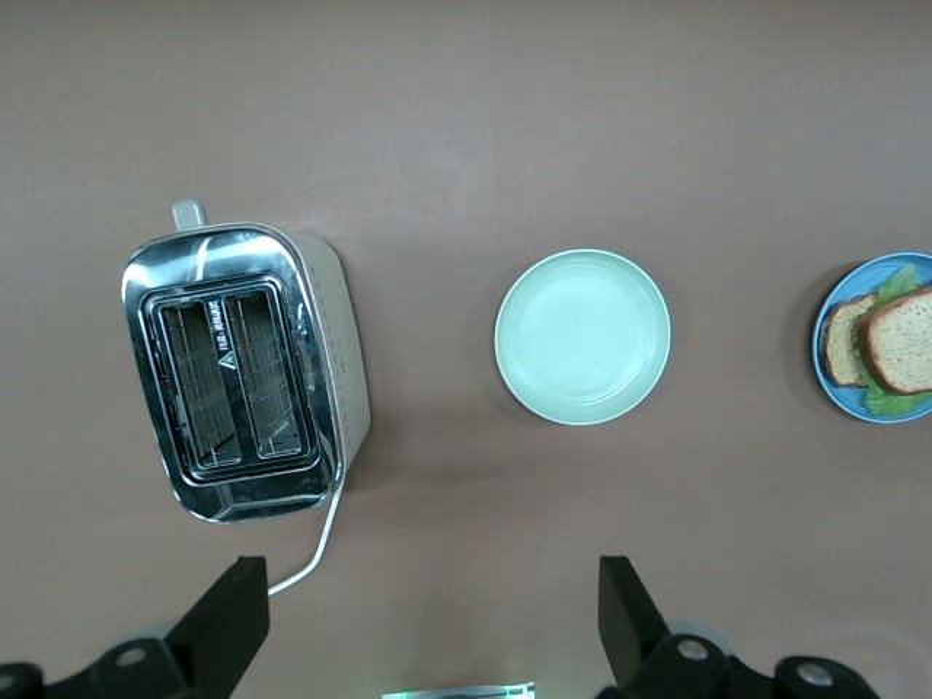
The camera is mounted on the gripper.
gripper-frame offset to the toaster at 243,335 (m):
left 0.18, up 0.05, forward 0.32
